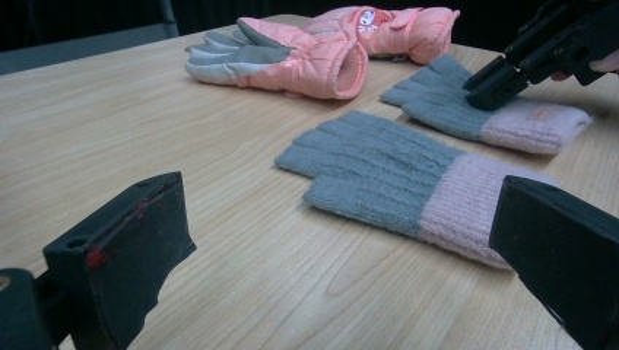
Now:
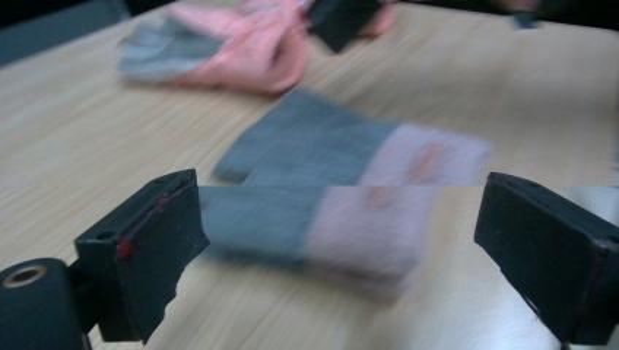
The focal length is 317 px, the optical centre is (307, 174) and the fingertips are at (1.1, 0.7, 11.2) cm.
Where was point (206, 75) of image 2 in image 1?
[270, 78]
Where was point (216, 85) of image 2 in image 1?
[278, 90]
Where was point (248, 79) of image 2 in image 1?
[313, 85]
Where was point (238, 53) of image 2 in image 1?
[304, 61]
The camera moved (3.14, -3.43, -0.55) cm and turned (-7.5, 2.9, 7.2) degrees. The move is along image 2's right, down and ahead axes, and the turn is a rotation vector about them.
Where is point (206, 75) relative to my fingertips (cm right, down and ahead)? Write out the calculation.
Same point in image 1: (270, 78)
Lens distortion: small
Without the rotation = (270, 78) rotated by (7.5, -2.9, -7.2) degrees = (236, 36)
Shift in y = 36 − 75 = -39 px
Pixels from centre = 36 − 174 = -138 px
Depth = (focal length × move down − pixels from centre × move ahead) / shift = (317 × (-3.43) − (-138) × (-0.55)) / (-39) = (-1087.31 − 75.9) / (-39) = -1163.21 / (-39) = 29.8 cm
Right of the camera = (x − centre x) × depth / focal length = (206 − 307) × 29.8 / 317 = -9.5 cm
Down from the camera = (y − centre y) × depth / focal length = (75 − 174) × 29.8 / 317 = -9.3 cm
Offset = (right, down, depth) − fingertips = (-9.5, -9.3, 29.8) − (1.1, 0.7, 11.2) = (-10.6, -10.0, 18.6) cm
Is that point where the fingertips would close? no
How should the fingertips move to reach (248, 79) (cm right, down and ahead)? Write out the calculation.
Same point in image 1: (313, 85)
Lens distortion: small
Without the rotation = (313, 85) rotated by (7.5, -2.9, -7.2) degrees = (282, 39)
Shift in y = 39 − 79 = -40 px
Pixels from centre = 39 − 174 = -135 px
Depth = (focal length × move down − pixels from centre × move ahead) / shift = (317 × (-3.43) − (-135) × (-0.55)) / (-40) = (-1087.31 − 74.25) / (-40) = -1161.56 / (-40) = 29.0 cm
Right of the camera = (x − centre x) × depth / focal length = (248 − 307) × 29.0 / 317 = -5.4 cm
Down from the camera = (y − centre y) × depth / focal length = (79 − 174) × 29.0 / 317 = -8.7 cm
Offset = (right, down, depth) − fingertips = (-5.4, -8.7, 29.0) − (1.1, 0.7, 11.2) = (-6.5, -9.4, 17.8) cm
Is that point where the fingertips would close? no
